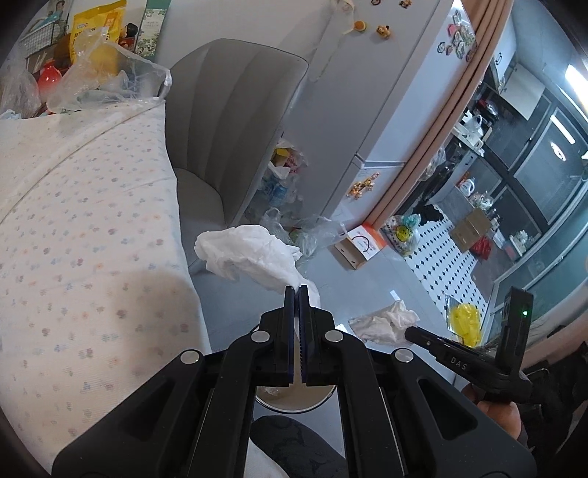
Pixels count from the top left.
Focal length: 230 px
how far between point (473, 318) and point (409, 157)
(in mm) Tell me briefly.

They're about 1376 millimetres apart.

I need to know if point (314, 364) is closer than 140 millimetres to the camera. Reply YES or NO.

YES

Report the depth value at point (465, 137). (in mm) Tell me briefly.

1315 millimetres.

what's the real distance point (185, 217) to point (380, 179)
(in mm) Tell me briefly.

Roughly 915 millimetres in a straight line.

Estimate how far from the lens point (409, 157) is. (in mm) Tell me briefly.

It's roughly 1064 millimetres from the lens.

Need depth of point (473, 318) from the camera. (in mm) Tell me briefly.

Its depth is about 1296 millimetres.

